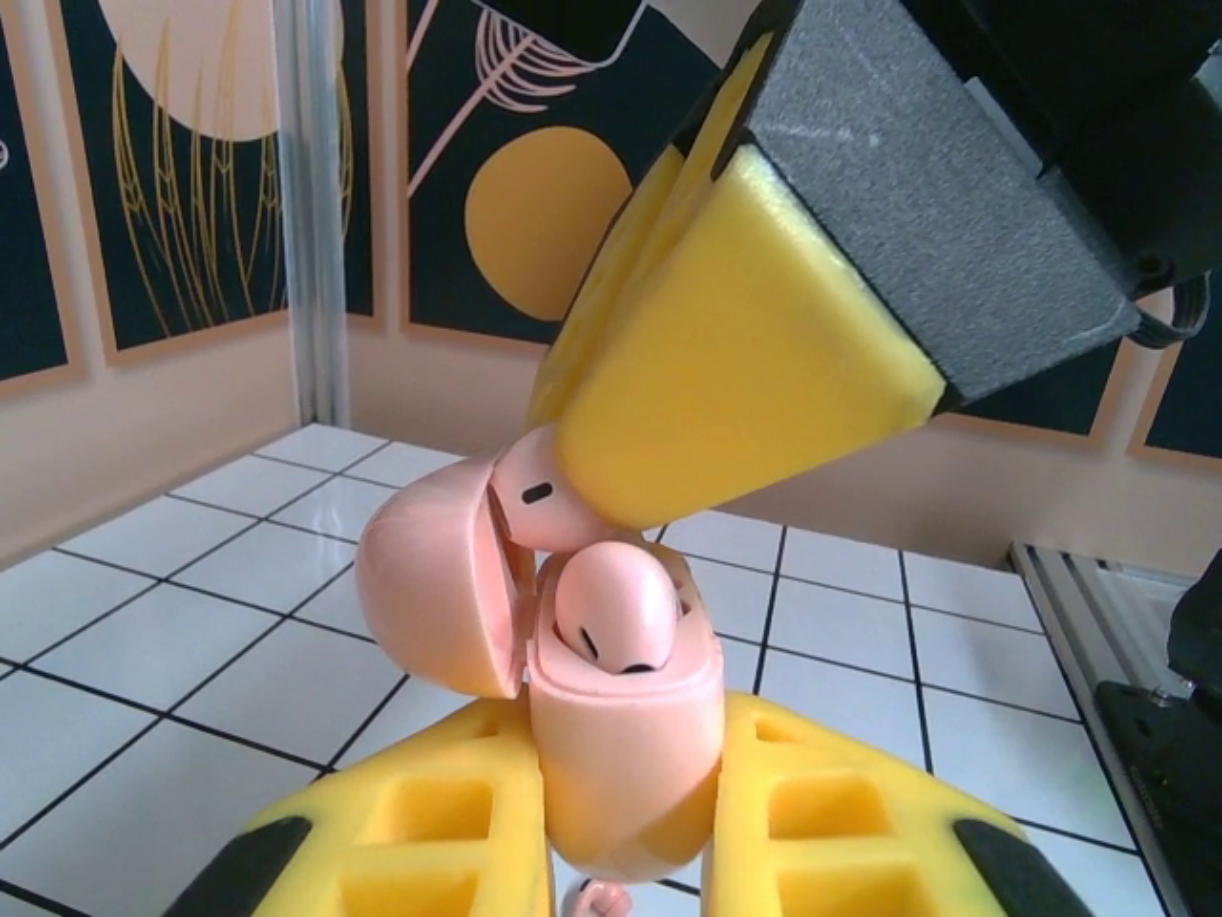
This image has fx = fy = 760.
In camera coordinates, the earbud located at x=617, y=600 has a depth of 7.6 centimetres.
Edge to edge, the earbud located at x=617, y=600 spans 1.3 centimetres.
